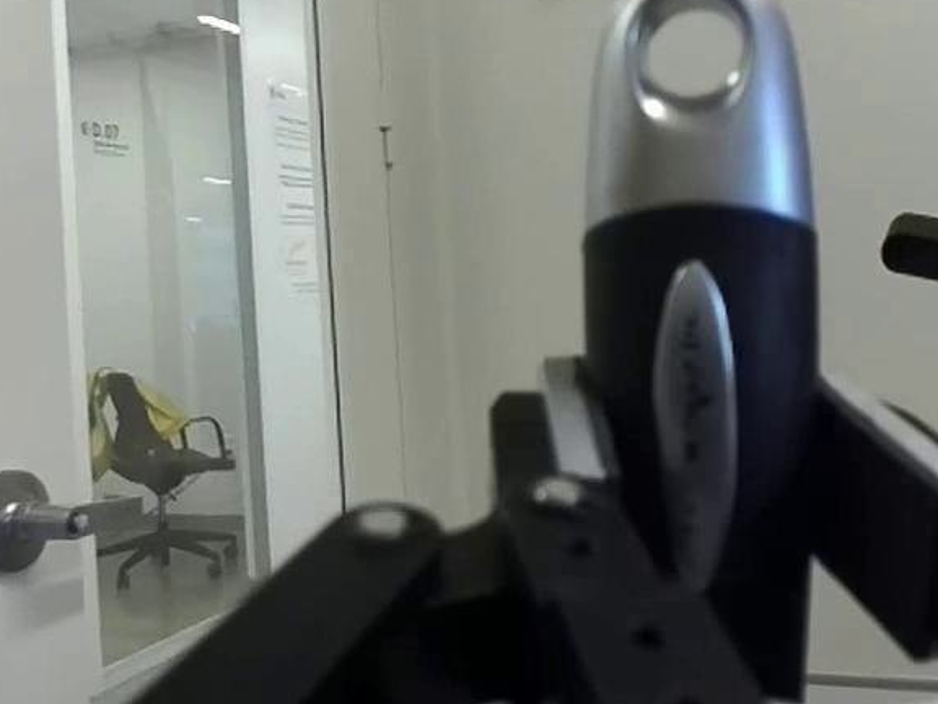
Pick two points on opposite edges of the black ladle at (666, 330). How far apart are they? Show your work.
Actual size ≈ 2.9 cm
Edges: (585, 330), (816, 330)
Size in pixels = 816 - 585 = 231 px
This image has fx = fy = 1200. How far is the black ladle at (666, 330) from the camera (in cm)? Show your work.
Distance from the camera = focal length * actual size / size in pixels = 1200 * 2.9 / 231 = 15.1 cm
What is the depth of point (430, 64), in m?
2.066
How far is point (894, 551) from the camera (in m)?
0.137
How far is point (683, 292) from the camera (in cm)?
14.8
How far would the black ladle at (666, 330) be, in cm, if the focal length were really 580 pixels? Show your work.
Distance from the camera = focal length * actual size / size in pixels = 580 * 2.9 / 231 = 7.3 cm
